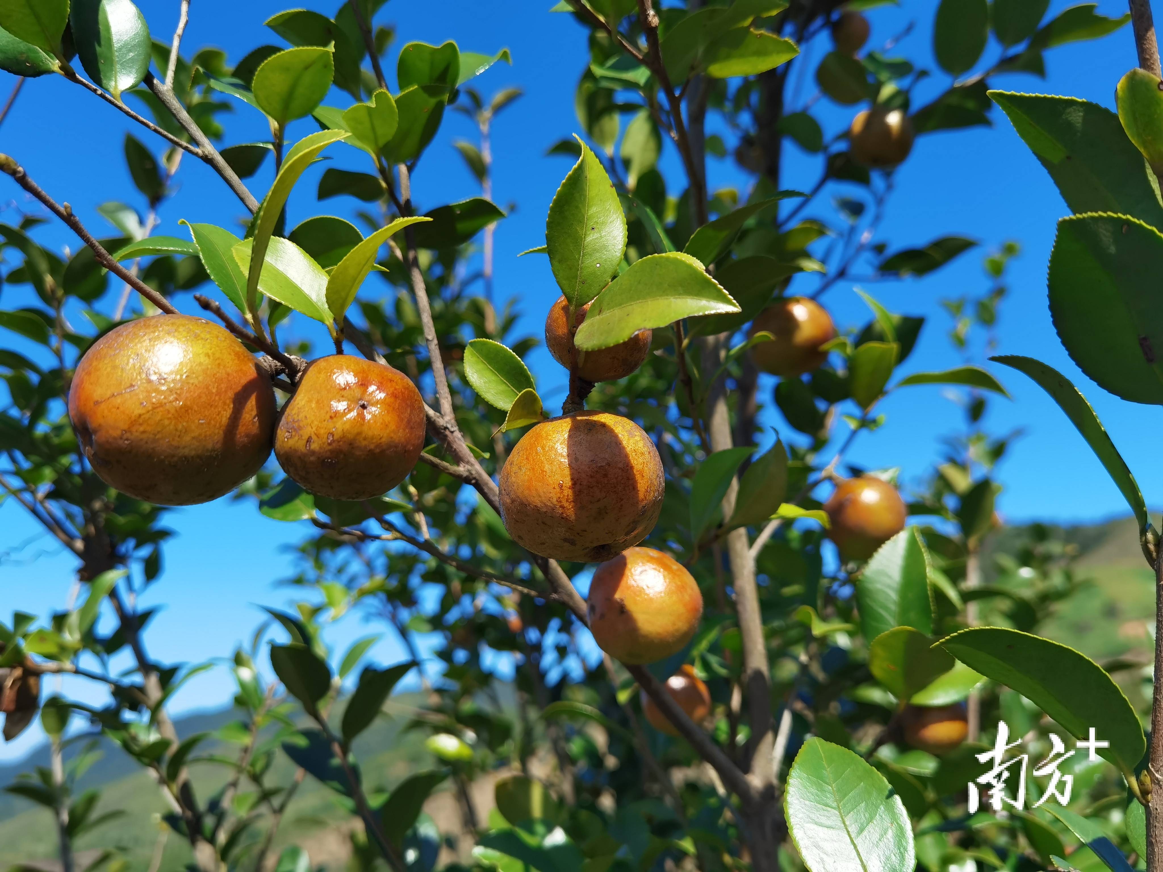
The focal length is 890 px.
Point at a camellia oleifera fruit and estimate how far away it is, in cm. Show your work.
Position in the image: (171, 410)
Endpoints: (73, 378), (269, 441)
Apparent size = sqrt((269 - 73)^2 + (441 - 378)^2) = 206 px
Physical size: about 4.3 cm
Distance = focal length * physical size / apparent size = 890 * 4.3 / 206 = 18.6 cm
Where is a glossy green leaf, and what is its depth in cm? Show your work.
Position in the image: (1056, 685)
Endpoints: (961, 632), (1144, 743)
Apparent size = sqrt((1144 - 961)^2 + (743 - 632)^2) = 214 px
Physical size: about 4.5 cm
Distance = focal length * physical size / apparent size = 890 * 4.5 / 214 = 18.7 cm
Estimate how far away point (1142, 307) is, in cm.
17.4
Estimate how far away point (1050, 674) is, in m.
0.186
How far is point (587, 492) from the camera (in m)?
0.191
